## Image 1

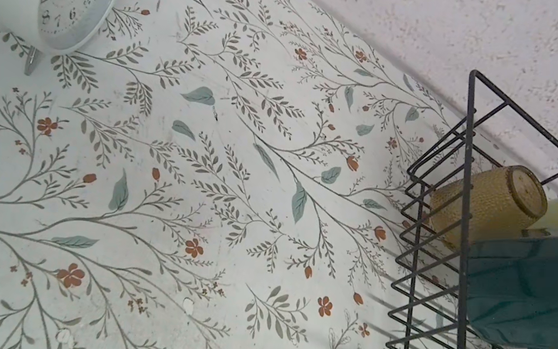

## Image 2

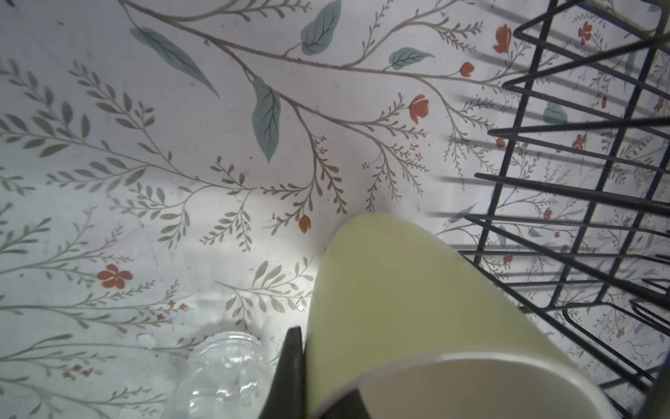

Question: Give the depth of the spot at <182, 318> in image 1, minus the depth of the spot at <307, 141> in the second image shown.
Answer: 5.4 in.

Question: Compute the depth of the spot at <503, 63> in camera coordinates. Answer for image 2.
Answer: About 6.0 in.

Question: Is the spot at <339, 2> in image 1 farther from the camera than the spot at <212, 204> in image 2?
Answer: Yes.

